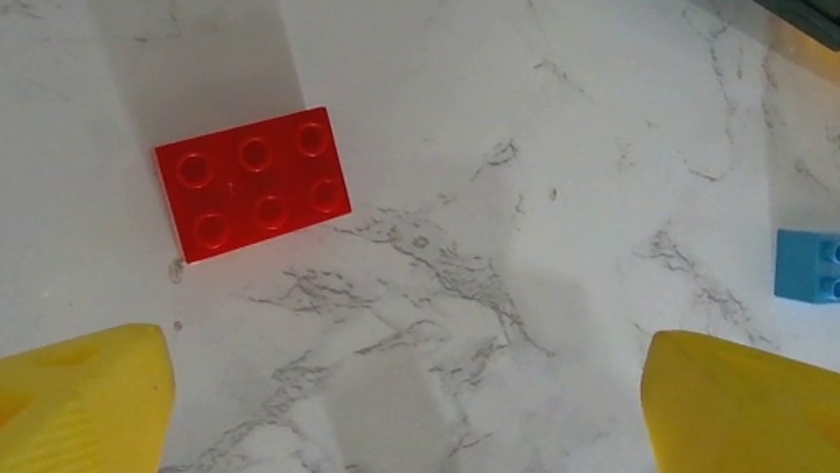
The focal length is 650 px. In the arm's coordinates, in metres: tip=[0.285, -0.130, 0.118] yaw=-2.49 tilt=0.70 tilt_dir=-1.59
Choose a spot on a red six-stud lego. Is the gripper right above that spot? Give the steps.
Red six-stud lego: pixel (252, 180)
Spot straight below the gripper: (239, 262)
Error right in the image ≈ -0.002 m
Error up in the image ≈ 0.025 m
Image right, in the arm's axes = (cos(yaw), sin(yaw)) = (cos(-2.49), sin(-2.49)) = (-0.795, -0.606)
Image up, in the arm's axes = (-sin(yaw), cos(yaw)) = (0.606, -0.795)
Move = error right × image right + error up × image up = -0.002 × (-0.795, -0.606) + 0.025 × (0.606, -0.795) = (0.017, -0.019) m
Target = tip + move = (0.285, -0.130) + (0.017, -0.019) = (0.302, -0.149) m
Distance to move = √(0.017² + (-0.019)²) = 0.025 m
Lined up (within 0.02 m)? 0.025 ≥ 0.02, so no
